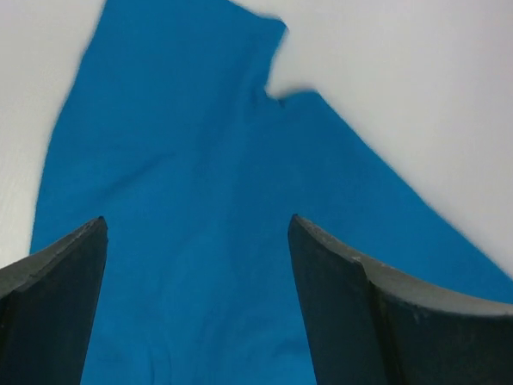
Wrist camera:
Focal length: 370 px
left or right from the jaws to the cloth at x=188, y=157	left
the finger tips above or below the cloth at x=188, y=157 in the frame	below
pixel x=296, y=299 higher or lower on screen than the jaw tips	lower
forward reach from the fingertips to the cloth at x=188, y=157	5.6 inches
